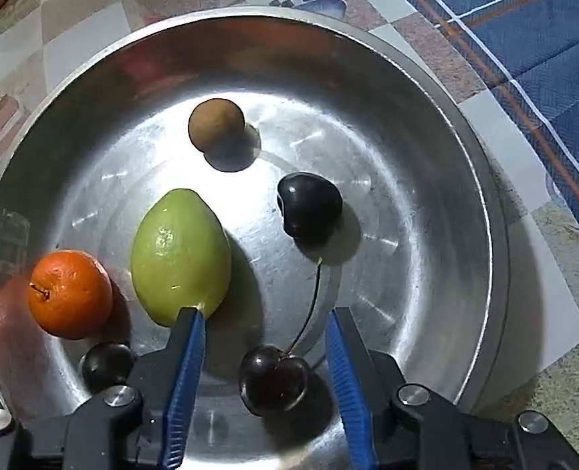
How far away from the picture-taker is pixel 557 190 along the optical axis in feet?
0.527

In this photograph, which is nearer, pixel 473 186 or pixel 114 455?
pixel 114 455

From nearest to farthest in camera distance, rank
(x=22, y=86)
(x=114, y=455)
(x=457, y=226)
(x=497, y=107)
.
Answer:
1. (x=114, y=455)
2. (x=457, y=226)
3. (x=497, y=107)
4. (x=22, y=86)

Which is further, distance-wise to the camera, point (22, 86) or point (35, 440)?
point (22, 86)

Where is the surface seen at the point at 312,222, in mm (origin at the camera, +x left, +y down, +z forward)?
(-9, -5, 158)

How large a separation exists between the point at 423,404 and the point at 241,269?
0.111 meters

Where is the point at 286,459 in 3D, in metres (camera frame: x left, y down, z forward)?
(0.000, 0.091, 0.148)

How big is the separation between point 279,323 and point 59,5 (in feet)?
0.953

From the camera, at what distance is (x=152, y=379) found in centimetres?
8.5

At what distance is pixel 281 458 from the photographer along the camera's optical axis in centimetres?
14.9

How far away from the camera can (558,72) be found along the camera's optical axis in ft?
0.582

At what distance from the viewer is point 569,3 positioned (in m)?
0.189

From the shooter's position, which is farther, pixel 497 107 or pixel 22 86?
pixel 22 86

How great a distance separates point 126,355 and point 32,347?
59 mm

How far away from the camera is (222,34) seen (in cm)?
18.0

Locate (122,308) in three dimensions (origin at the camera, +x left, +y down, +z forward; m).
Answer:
(0.077, 0.035, 0.177)

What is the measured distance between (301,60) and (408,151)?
6.5 cm

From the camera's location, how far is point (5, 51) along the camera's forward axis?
0.803 feet

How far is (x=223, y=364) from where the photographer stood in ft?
0.539

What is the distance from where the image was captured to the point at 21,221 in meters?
0.179

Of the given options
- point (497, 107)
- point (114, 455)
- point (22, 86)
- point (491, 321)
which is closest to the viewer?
point (114, 455)

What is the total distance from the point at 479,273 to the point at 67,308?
15.9 centimetres

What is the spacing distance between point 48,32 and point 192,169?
184 millimetres
